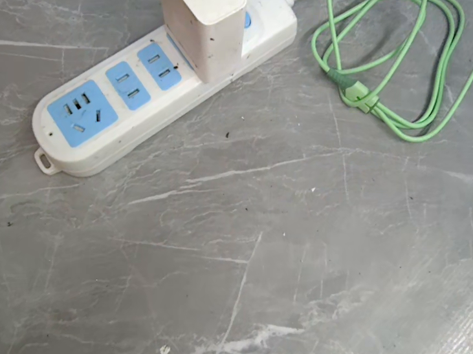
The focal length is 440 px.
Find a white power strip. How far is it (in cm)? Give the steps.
Position in the image: (132, 95)
Edge pixels: (134, 42), (183, 114)
Apparent size = √((183 − 134)² + (114 − 42)²) = 87 px
True size ≈ 5.6 cm
Distance = focal length × true size ÷ apparent size = 440 × 5.6 ÷ 87 = 28.3 cm
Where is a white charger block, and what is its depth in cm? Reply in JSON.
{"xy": [206, 20], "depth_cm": 23.7}
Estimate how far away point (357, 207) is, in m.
0.299
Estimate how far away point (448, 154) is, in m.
0.316
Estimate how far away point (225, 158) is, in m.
0.304
